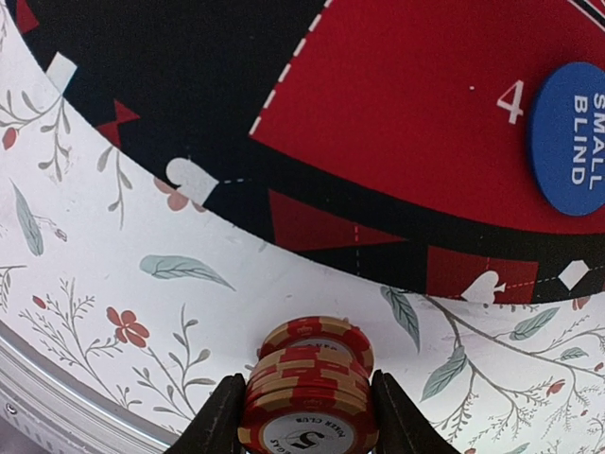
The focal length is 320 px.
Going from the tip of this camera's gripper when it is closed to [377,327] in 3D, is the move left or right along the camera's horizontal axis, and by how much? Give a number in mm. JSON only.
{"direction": "right", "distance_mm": 23}

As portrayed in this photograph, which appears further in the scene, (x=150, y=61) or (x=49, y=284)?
(x=49, y=284)

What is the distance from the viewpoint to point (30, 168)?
0.280 ft

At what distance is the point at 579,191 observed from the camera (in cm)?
7.6

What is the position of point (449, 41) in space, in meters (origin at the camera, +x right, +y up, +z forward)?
(0.038, 0.048, 0.068)

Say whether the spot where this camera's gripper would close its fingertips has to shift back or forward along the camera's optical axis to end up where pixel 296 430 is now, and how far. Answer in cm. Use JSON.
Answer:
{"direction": "back", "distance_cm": 2.1}

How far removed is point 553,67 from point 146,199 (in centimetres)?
12.8

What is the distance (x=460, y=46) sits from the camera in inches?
2.70

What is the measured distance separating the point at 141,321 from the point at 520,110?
14.1cm

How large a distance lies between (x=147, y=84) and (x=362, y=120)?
0.191ft

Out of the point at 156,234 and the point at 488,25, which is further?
the point at 156,234

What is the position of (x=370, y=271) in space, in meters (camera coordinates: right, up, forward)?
(0.019, -0.013, 0.091)

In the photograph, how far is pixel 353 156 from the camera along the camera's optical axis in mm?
80

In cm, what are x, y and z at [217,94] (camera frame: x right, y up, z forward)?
(-2.2, 3.3, 7.6)

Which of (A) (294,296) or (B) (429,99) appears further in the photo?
(A) (294,296)

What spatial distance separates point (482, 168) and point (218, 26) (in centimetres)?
8.0

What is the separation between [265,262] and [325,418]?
0.05 metres

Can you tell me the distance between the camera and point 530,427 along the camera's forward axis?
12.4 cm

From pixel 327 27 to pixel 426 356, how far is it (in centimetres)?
10.9

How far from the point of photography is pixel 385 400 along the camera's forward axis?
0.249ft

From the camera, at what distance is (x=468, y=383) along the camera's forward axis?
10.9 cm

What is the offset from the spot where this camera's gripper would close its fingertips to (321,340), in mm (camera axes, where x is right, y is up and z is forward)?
(4, 16, 3)

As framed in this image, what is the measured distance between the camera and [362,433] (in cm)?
7.4

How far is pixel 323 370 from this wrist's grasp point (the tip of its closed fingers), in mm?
20

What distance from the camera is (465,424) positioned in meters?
0.12
